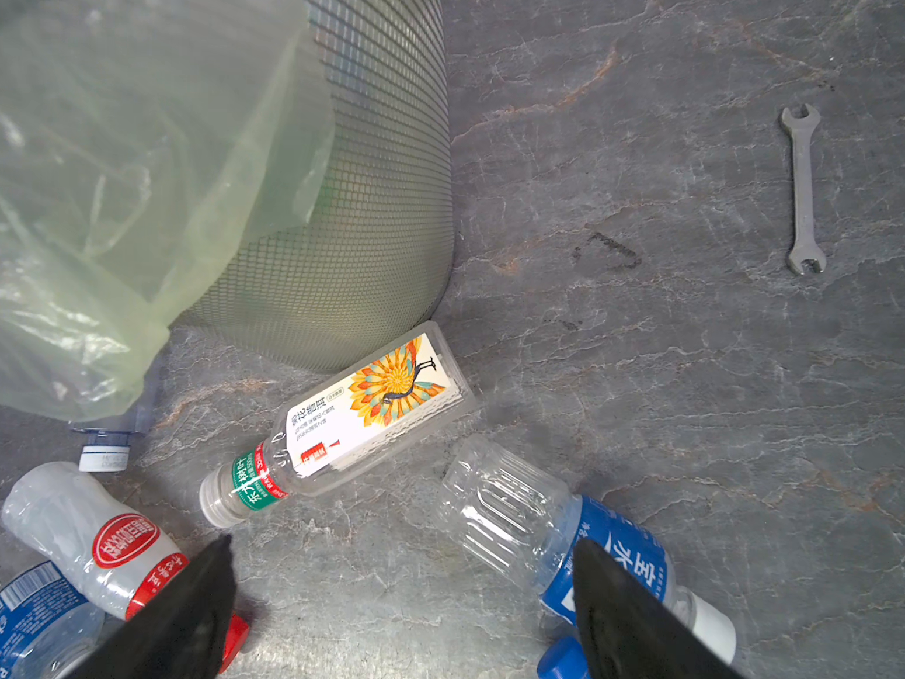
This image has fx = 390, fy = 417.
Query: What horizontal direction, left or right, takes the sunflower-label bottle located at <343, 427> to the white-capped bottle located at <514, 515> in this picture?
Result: right
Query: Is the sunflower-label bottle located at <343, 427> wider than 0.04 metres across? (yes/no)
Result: Yes.
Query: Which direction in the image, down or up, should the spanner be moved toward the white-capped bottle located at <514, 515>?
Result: down
